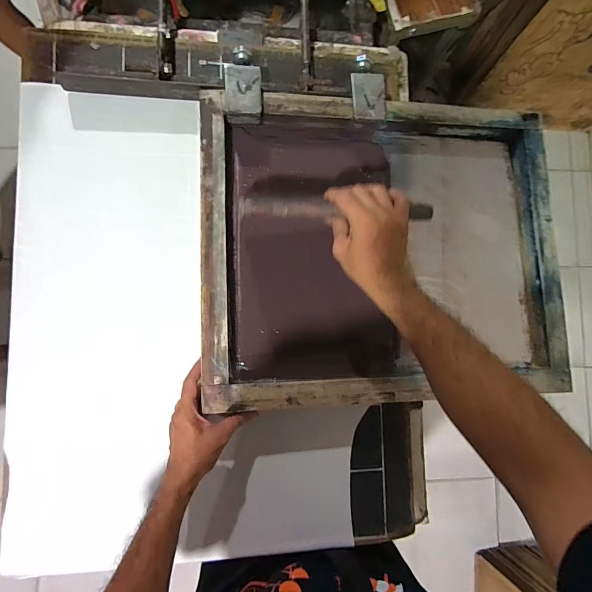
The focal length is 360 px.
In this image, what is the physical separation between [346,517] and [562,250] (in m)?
1.559

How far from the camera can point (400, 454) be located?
0.575 meters

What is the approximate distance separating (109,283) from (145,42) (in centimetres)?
39.3

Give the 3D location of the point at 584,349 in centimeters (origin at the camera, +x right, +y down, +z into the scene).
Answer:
(117.3, 21.9, 147.7)

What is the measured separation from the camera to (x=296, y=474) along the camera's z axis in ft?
1.824

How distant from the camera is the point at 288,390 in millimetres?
501

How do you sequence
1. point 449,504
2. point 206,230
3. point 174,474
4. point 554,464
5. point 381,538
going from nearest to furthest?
point 554,464
point 174,474
point 206,230
point 381,538
point 449,504

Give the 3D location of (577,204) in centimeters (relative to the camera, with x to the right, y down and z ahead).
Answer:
(119.8, -38.9, 153.1)

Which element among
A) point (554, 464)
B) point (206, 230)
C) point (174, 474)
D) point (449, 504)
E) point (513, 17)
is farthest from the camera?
point (449, 504)

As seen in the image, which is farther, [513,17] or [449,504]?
[449,504]

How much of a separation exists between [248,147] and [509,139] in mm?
461

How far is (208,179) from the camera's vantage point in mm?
514

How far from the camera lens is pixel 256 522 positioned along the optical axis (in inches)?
21.17

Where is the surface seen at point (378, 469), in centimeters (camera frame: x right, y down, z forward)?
(13.0, 27.3, 56.7)

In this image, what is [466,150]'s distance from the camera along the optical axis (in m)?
0.619

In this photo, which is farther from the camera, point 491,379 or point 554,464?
point 491,379

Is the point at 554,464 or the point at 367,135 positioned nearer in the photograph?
the point at 554,464

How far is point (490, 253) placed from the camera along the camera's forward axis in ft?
2.019

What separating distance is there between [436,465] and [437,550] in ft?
0.918

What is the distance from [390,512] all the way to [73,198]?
690mm

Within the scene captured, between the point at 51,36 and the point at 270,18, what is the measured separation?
114.9 centimetres

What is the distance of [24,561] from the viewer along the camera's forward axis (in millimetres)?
496

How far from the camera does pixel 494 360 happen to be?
359mm
